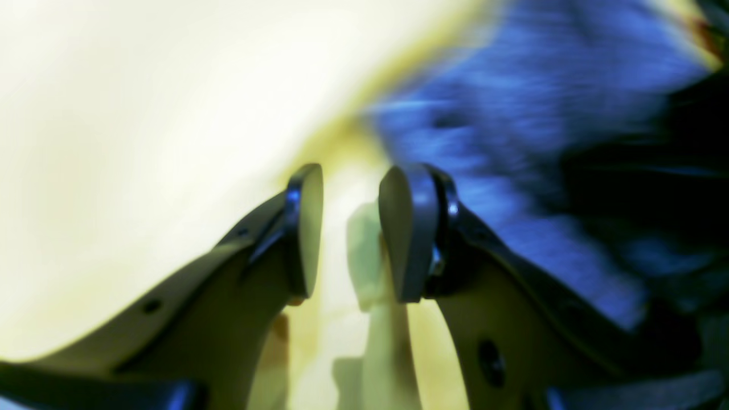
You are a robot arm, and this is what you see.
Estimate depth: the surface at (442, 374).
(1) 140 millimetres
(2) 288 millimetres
1
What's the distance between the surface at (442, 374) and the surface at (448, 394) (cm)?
0.9 centimetres.
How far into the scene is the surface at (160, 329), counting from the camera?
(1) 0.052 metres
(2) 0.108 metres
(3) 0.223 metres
1
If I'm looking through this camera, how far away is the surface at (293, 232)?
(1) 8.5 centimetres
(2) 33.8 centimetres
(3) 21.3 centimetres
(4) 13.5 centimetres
1
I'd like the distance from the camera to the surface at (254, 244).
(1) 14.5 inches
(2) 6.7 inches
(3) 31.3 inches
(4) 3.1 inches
4
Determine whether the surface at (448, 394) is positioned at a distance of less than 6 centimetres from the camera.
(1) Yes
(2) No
2
